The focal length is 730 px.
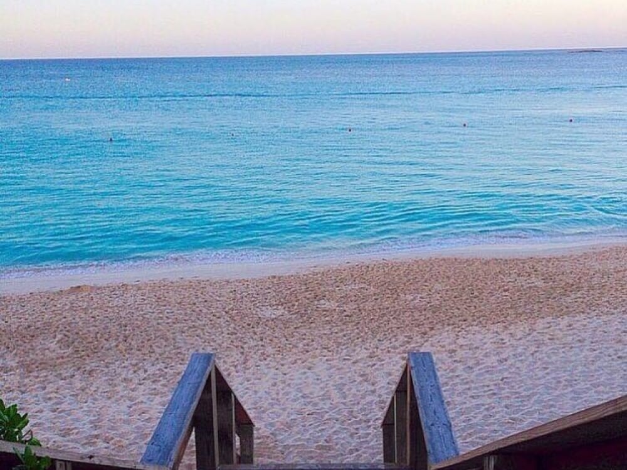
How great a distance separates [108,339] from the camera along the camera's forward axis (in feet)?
33.8

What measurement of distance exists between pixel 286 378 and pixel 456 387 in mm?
1989

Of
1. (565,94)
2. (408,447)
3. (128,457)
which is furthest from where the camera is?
(565,94)

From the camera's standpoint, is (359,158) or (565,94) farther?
(565,94)

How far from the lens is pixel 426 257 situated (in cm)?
1670

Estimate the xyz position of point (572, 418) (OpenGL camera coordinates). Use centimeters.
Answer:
(45, -31, -125)

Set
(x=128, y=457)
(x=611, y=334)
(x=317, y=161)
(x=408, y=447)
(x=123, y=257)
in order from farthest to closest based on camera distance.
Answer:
(x=317, y=161)
(x=123, y=257)
(x=611, y=334)
(x=128, y=457)
(x=408, y=447)

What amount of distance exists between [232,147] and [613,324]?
97.2 ft

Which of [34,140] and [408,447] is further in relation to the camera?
[34,140]

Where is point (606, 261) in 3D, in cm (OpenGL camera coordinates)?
(611, -56, -1514)

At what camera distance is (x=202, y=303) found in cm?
1229

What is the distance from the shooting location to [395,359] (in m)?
9.24

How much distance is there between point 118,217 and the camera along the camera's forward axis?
2238 cm

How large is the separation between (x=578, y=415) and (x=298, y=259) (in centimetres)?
1627

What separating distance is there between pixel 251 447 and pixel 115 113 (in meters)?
56.0

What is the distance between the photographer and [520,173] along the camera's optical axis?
1156 inches

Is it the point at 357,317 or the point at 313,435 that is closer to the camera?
the point at 313,435

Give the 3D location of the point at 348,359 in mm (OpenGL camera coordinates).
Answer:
(453, -1593, -9297)

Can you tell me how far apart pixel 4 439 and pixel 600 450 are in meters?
1.45

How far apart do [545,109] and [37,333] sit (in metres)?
51.3

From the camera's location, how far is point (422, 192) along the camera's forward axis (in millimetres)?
25344

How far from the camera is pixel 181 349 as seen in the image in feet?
32.3

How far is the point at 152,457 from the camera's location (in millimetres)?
2551
